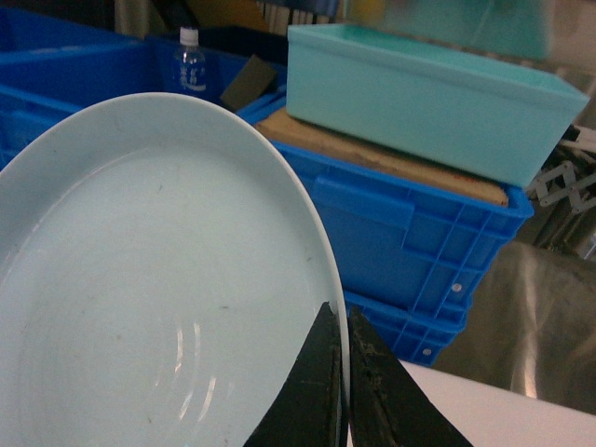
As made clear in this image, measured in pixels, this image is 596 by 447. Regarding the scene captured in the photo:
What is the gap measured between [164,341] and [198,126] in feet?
0.239

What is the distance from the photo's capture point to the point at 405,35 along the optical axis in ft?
1.911

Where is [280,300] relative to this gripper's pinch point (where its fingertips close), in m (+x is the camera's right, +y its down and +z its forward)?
(-0.016, -0.002, 0.011)

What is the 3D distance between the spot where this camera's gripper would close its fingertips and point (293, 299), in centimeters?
1.5

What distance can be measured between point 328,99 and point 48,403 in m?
0.400

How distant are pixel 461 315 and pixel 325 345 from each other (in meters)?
0.401

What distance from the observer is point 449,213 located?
37.4cm

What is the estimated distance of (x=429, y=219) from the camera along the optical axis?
38.2cm

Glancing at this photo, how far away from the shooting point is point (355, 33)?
0.589 meters

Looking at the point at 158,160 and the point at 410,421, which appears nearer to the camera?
the point at 410,421

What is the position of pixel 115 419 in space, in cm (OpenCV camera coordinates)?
(-6.0, 6.1, 12.0)

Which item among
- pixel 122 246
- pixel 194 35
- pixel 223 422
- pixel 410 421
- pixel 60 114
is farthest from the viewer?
pixel 194 35

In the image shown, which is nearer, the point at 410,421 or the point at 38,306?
the point at 410,421

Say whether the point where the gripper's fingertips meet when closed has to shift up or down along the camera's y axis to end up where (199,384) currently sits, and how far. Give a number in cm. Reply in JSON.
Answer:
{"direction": "down", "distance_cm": 2.5}

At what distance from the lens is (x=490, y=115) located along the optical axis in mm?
386

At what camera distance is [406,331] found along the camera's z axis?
458 mm

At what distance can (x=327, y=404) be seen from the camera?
0.220ft

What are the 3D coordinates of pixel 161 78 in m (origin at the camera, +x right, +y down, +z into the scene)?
(-0.292, -0.316, 0.769)

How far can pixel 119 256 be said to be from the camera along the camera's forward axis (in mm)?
140

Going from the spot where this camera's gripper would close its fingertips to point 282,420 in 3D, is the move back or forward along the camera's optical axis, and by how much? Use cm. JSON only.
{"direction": "back", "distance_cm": 3.8}

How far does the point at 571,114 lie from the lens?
1.182 ft

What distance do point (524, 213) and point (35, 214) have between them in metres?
0.389

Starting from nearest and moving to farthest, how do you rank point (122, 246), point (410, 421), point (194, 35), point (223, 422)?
point (410, 421) → point (223, 422) → point (122, 246) → point (194, 35)

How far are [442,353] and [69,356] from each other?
0.612m

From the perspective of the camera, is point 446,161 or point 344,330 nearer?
point 344,330

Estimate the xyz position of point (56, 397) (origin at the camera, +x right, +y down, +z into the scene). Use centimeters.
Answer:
(-8.5, 5.7, 12.9)

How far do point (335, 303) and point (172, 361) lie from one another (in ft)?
0.204
